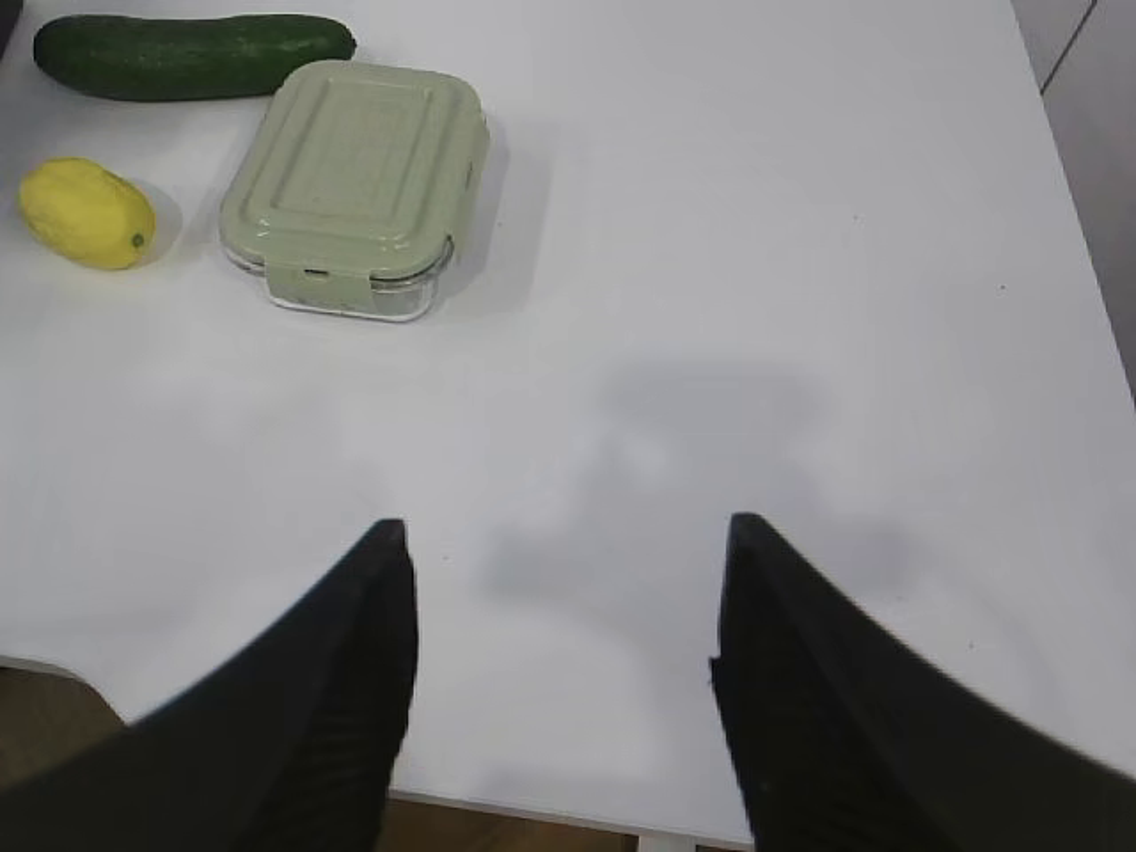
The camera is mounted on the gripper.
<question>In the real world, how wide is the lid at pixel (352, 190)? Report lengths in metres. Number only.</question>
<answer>0.106</answer>
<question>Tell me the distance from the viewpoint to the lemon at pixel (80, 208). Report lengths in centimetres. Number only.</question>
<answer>40.5</answer>
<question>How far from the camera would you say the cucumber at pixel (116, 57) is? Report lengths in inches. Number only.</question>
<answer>18.9</answer>
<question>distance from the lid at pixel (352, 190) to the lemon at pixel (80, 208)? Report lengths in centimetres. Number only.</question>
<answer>12.7</answer>
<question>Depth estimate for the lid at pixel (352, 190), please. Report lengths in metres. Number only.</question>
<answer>0.396</answer>
